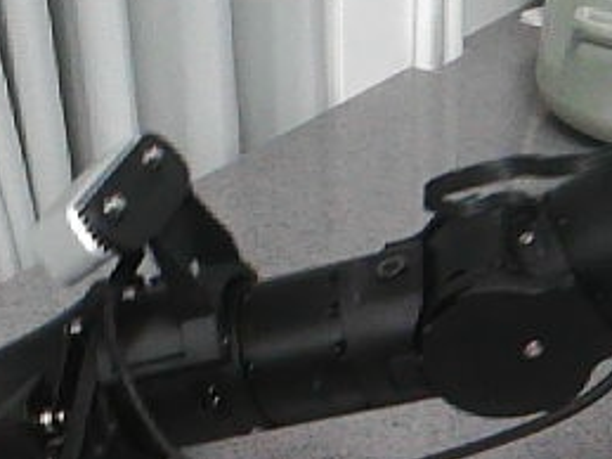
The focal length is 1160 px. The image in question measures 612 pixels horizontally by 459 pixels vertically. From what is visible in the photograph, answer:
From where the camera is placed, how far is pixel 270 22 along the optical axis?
3.127 ft

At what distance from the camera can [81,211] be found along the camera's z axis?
1.244 feet

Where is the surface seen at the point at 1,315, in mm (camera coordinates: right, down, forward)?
(-192, 54, 736)

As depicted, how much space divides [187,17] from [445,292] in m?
0.555

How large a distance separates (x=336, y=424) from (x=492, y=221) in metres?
0.286

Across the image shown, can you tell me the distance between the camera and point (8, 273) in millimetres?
804

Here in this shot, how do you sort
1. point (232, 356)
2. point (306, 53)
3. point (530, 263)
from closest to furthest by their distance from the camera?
1. point (530, 263)
2. point (232, 356)
3. point (306, 53)

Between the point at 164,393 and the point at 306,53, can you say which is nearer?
the point at 164,393

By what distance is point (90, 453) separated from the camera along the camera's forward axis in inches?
15.73

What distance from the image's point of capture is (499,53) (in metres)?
1.138

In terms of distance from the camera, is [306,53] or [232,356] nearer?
[232,356]

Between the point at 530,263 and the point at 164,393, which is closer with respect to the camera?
the point at 530,263

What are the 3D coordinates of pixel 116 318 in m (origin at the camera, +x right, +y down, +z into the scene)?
(-0.066, 0.031, 0.404)

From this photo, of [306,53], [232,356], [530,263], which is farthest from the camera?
[306,53]

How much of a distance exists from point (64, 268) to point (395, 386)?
11.7 cm

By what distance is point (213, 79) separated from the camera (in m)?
0.908

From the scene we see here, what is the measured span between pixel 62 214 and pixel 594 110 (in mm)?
615

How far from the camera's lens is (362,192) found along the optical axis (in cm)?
88.0

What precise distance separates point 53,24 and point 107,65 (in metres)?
0.046

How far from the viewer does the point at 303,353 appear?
1.268 ft

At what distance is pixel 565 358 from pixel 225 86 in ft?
1.916

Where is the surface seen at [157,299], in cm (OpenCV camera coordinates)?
(-5.2, 2.4, 40.4)

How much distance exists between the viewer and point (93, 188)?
38.3 centimetres
